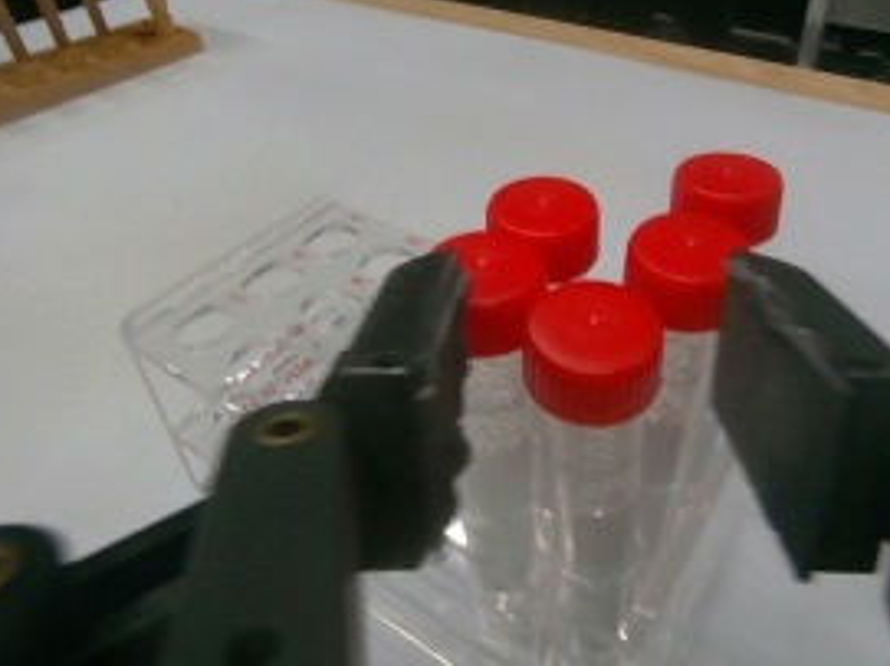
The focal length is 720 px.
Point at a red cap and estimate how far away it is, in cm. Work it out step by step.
Location: (592, 349)
Edges: (592, 283), (592, 424)
Size in the image = 424 - 283 = 141 px
Actual size ≈ 1.9 cm
Depth = focal length · actual size / size in the image = 720 · 1.9 / 141 = 9.7 cm
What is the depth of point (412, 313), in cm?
8.1
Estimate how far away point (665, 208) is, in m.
0.362
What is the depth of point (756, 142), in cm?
41.6
